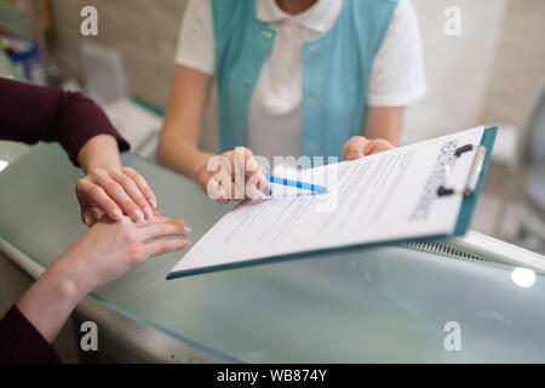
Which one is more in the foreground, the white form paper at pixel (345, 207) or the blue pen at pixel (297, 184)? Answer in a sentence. The white form paper is nearer the lens.
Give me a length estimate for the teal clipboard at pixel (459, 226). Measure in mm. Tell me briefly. Around 273 millimeters long.
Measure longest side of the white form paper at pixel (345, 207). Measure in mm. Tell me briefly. Roughly 298 millimeters.
